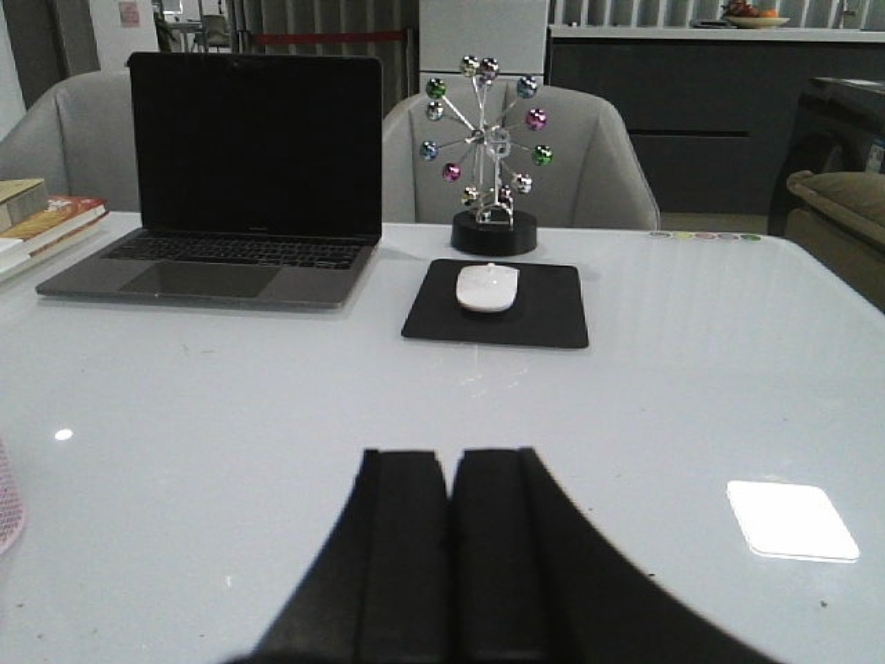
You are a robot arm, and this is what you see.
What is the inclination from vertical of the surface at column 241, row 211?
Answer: 9°
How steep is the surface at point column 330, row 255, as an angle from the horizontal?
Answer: 1°
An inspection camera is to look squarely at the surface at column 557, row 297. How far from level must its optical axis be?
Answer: 89°
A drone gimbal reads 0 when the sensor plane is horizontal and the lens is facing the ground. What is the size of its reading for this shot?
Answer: 64°
